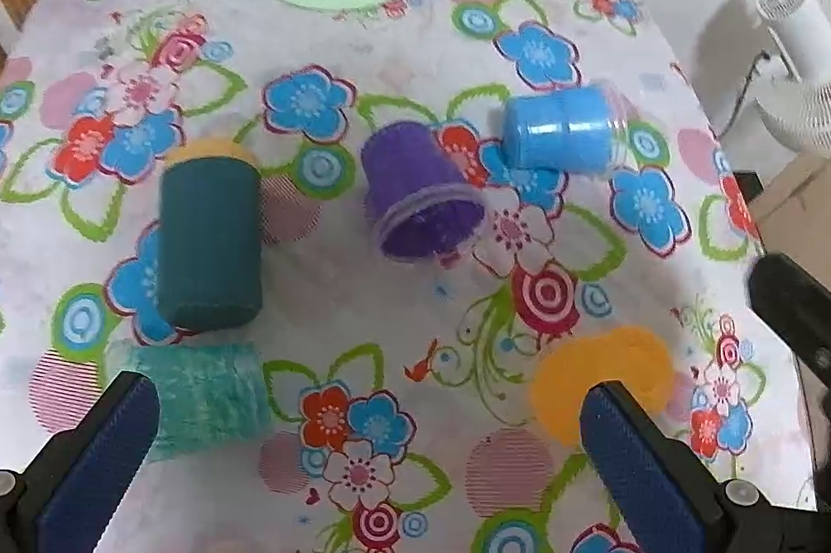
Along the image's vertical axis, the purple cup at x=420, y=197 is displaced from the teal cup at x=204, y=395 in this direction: up.
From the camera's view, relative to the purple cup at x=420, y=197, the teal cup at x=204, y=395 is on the left.
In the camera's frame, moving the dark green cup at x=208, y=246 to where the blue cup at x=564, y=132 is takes 22.8 cm right, 7.7 cm up and 4.7 cm forward.
